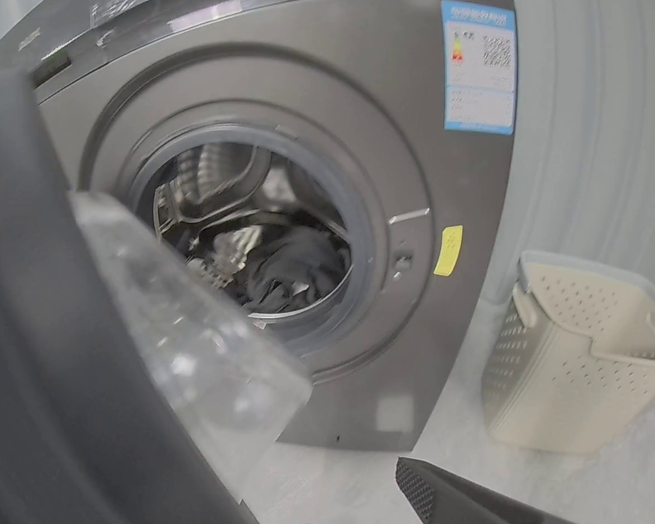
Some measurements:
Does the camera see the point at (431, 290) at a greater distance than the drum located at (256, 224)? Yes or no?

no

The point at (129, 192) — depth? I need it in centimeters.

around 29.2 centimeters

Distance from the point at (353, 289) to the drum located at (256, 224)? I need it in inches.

around 14.0 inches

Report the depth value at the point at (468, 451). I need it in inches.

around 21.5 inches

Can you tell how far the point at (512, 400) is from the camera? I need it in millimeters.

around 501 millimeters

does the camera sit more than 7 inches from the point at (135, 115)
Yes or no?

yes

